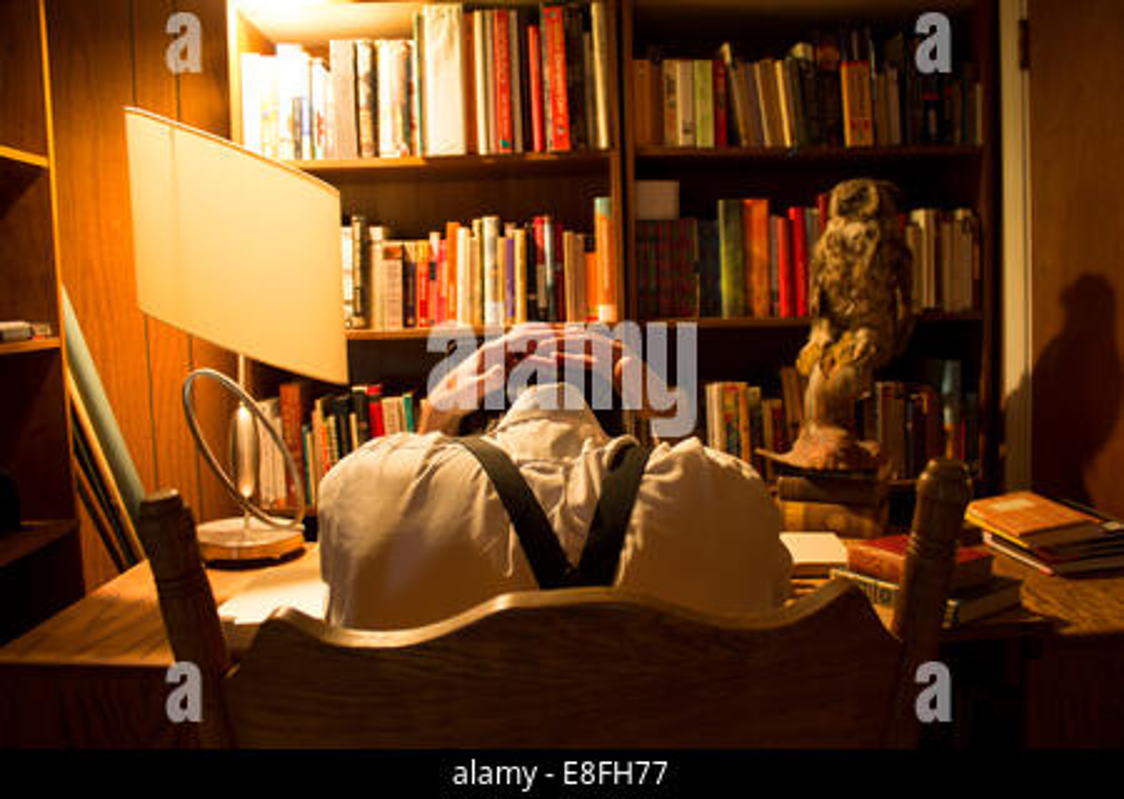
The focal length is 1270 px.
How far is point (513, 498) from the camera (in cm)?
121.8
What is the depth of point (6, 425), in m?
1.874
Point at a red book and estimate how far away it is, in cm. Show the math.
Pixel: (892, 560)
Endpoints: (847, 553), (990, 570)
Apparent size = √((990 - 847)² + (570 - 553)²) = 144 px
Physical size ≈ 17.9 cm
Depth = focal length · physical size / apparent size = 1270 · 17.9 / 144 = 157.9 cm
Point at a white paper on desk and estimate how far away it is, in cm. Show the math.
Pixel: (278, 595)
Endpoints: (221, 612), (323, 583)
Apparent size = √((323 - 221)² + (612 - 583)²) = 106 px
Physical size ≈ 13.9 cm
Depth = focal length · physical size / apparent size = 1270 · 13.9 / 106 = 166.5 cm
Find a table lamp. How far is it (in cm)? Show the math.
Pixel: (236, 293)
Endpoints: (206, 133), (285, 553)
Apparent size = √((285 - 206)² + (553 - 133)²) = 427 px
Physical size ≈ 54.0 cm
Depth = focal length · physical size / apparent size = 1270 · 54.0 / 427 = 160.6 cm
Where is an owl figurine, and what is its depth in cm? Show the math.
Pixel: (852, 323)
Endpoints: (828, 468), (875, 181)
Apparent size = √((875 - 828)² + (468 - 181)²) = 291 px
Physical size ≈ 45.5 cm
Depth = focal length · physical size / apparent size = 1270 · 45.5 / 291 = 198.6 cm
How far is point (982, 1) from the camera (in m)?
2.284
